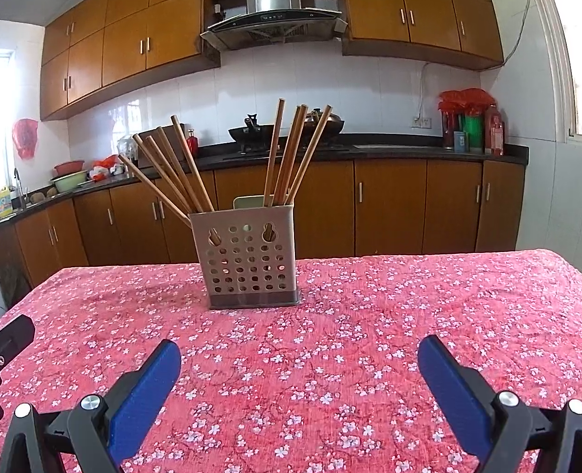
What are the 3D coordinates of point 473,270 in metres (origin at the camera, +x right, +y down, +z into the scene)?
(0.327, 0.055, 0.435)

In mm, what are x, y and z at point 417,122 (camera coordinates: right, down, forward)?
(914, -852, 1838)

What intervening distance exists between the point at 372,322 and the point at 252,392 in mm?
172

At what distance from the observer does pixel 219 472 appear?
15.8cm

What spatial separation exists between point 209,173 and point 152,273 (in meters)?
1.09

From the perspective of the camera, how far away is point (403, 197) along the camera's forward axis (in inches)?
58.13

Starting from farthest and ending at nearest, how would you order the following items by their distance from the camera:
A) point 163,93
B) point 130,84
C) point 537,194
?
point 163,93 → point 130,84 → point 537,194

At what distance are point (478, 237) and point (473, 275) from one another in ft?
4.54

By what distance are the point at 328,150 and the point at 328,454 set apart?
150.8cm

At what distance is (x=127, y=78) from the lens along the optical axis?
1513 millimetres

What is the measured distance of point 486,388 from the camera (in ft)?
0.21

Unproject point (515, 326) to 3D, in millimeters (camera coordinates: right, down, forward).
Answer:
(292, 111, 273)

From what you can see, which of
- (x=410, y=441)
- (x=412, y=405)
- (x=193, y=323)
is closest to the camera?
(x=410, y=441)

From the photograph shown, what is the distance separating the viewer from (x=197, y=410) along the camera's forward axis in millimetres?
218

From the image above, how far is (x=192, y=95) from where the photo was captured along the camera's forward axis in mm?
1889

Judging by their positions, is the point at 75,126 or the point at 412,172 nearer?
the point at 412,172

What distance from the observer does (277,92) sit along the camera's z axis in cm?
185.5

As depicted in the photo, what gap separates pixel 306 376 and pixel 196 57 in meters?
1.88

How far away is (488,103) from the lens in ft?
4.88

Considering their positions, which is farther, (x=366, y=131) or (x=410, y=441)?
(x=366, y=131)

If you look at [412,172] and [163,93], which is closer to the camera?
[412,172]

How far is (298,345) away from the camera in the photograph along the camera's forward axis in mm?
305

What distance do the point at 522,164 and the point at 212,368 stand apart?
6.399ft
